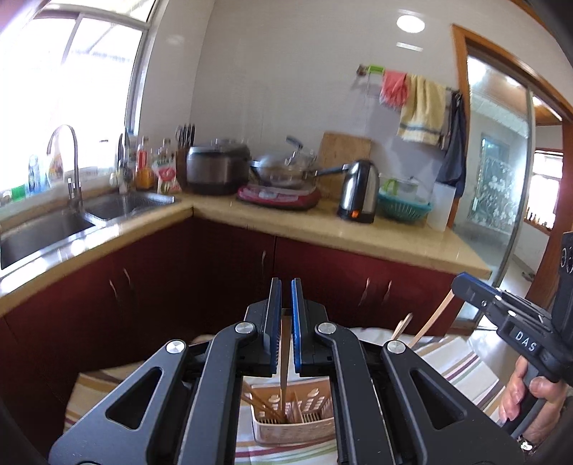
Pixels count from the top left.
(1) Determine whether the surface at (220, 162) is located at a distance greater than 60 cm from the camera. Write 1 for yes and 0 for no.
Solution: 1
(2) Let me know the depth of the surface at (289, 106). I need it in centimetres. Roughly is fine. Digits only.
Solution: 111
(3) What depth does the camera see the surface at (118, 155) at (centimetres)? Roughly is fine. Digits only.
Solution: 83
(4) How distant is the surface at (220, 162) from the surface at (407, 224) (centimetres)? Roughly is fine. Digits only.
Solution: 86
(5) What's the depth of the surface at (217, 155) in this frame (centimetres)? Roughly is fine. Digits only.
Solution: 86
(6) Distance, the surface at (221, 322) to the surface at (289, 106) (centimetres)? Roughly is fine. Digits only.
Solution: 121
